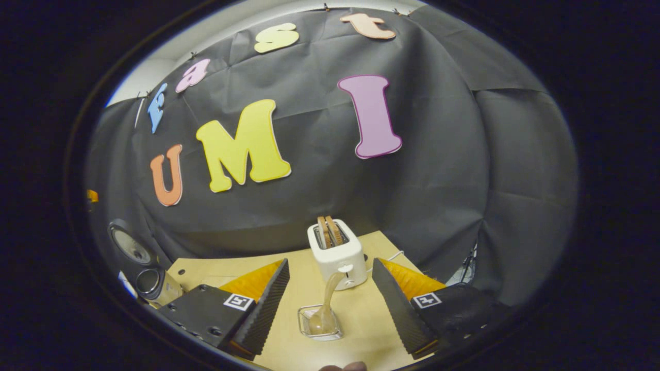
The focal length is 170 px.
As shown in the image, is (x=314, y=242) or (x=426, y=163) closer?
(x=314, y=242)

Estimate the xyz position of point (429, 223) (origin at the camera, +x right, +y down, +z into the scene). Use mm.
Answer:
(392, 99, 560)

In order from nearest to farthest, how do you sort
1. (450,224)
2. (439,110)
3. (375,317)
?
(375,317) → (439,110) → (450,224)

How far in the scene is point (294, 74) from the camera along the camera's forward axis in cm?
42.4

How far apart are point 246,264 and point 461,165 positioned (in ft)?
3.112

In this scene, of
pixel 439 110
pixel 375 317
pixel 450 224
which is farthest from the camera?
pixel 450 224

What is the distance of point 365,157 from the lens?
49.9cm

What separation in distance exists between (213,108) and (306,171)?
1.581ft

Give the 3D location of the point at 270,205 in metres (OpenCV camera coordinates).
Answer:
(-0.192, 0.016, 0.564)

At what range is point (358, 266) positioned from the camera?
1.241ft

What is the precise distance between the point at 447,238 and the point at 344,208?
17.14 inches

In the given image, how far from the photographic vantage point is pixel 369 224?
643 millimetres

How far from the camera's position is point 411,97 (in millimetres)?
426

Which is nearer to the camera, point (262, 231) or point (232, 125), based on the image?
point (232, 125)

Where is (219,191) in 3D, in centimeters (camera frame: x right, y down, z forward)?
(-40.5, -3.9, 55.2)

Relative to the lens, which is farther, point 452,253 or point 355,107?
point 452,253

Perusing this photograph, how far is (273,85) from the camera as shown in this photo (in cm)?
43.6

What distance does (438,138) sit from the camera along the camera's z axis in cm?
45.9

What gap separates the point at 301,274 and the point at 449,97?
888 millimetres

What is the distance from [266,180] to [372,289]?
497 millimetres

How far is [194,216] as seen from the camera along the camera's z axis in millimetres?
586

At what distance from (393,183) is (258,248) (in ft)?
1.980

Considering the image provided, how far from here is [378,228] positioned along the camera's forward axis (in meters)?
0.660
